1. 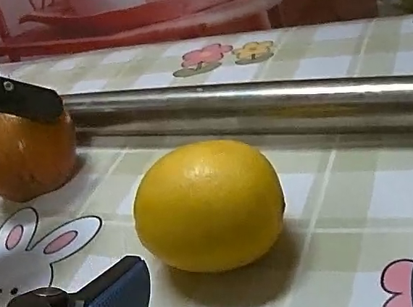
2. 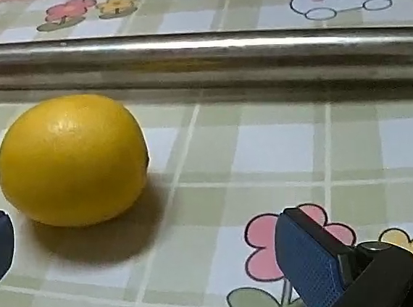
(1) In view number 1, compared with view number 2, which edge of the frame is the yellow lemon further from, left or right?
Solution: left
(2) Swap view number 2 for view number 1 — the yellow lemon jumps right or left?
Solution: right
